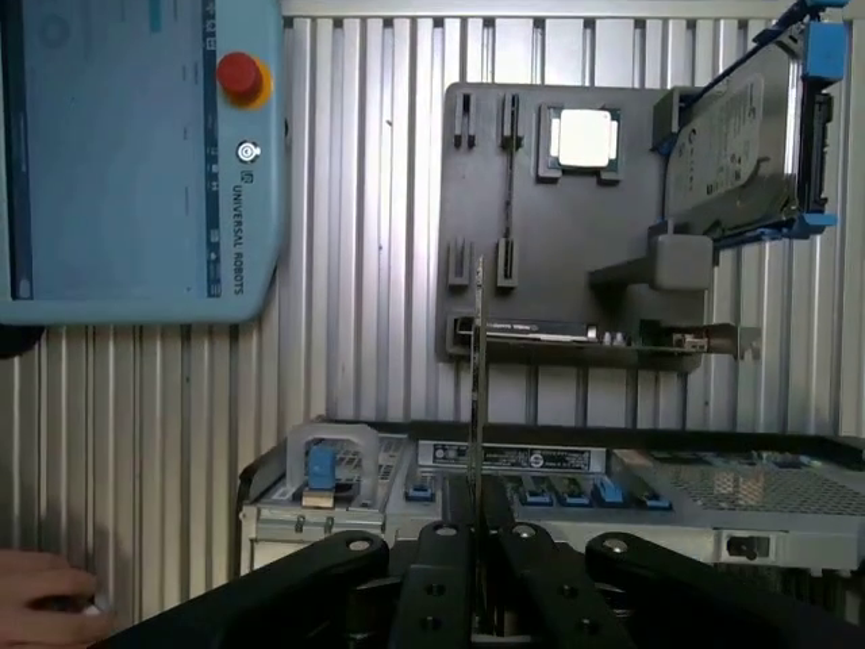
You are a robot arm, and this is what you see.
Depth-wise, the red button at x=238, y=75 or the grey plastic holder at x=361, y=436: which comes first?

the grey plastic holder

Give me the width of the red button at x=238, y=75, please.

about 28 mm

